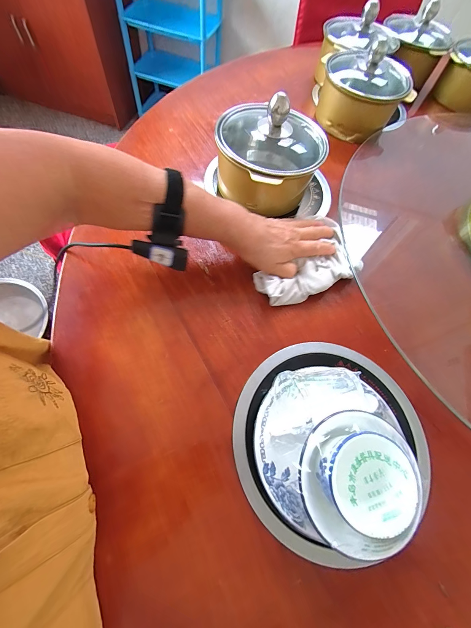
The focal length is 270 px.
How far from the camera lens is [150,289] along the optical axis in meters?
0.36

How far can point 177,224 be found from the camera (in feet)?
1.02

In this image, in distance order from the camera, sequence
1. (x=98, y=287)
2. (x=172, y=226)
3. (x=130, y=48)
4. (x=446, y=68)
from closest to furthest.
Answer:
(x=172, y=226) → (x=98, y=287) → (x=446, y=68) → (x=130, y=48)

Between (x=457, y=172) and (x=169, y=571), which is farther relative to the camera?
(x=457, y=172)

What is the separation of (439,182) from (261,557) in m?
1.02

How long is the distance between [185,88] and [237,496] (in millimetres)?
733

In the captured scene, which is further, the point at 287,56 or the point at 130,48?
the point at 130,48

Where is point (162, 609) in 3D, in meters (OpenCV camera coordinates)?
(-0.062, 0.248, 0.228)

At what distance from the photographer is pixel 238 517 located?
260 mm

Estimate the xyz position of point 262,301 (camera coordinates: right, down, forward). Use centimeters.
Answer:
(3.7, -1.8, 37.3)

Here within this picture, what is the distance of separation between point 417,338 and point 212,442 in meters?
0.58

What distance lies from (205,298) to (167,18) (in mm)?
1904

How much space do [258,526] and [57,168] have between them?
376 millimetres

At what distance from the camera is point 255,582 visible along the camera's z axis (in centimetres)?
24.2

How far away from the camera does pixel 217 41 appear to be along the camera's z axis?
5.121ft

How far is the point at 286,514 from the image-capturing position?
25.0cm

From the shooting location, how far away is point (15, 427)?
182 millimetres

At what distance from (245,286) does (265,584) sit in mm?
313

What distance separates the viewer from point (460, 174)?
2.560ft

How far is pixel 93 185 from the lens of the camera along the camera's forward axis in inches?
10.24

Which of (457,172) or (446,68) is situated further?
(457,172)

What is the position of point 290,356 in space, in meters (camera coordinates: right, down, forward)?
(0.069, 0.053, 0.339)

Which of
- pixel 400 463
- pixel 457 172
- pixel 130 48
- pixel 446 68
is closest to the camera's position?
pixel 400 463
